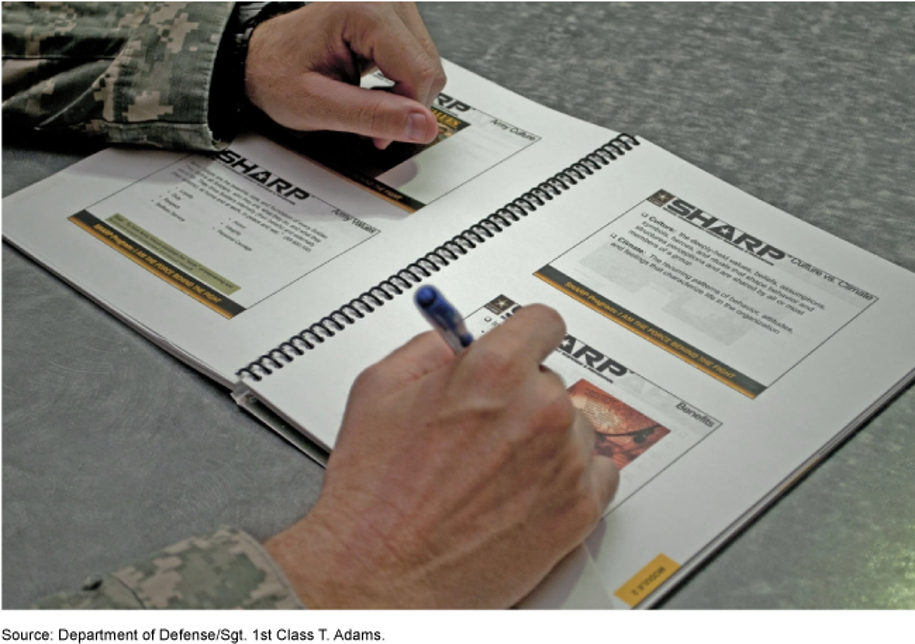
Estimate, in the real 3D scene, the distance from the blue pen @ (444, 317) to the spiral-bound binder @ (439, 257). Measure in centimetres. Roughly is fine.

17 centimetres

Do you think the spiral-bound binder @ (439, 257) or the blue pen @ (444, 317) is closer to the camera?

the blue pen

